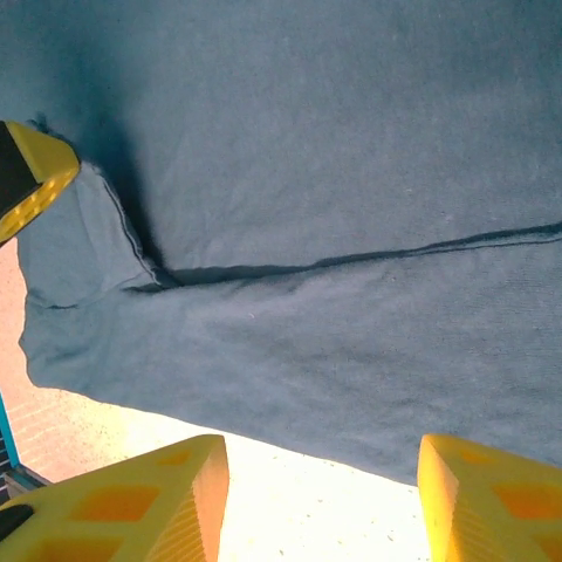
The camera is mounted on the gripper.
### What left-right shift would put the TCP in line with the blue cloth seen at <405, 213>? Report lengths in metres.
Right by 0.036 metres

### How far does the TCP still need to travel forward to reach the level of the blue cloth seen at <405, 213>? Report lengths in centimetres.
~11.7 centimetres

